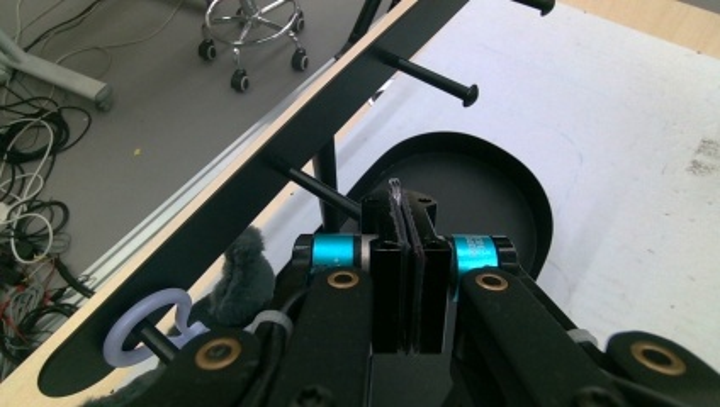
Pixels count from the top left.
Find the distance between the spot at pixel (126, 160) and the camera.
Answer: 114.7 centimeters
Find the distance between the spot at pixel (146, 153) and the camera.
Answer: 115.8 centimeters
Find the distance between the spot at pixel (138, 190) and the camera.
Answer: 109.8 centimeters
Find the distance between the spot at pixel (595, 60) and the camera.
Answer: 40.4 centimeters
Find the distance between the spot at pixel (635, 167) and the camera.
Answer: 33.9 centimeters
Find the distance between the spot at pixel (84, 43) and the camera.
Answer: 139.8 centimeters
